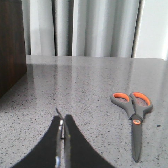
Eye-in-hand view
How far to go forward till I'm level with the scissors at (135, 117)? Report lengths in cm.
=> About 15.3 cm.
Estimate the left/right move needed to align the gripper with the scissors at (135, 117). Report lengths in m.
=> 0.123 m right.
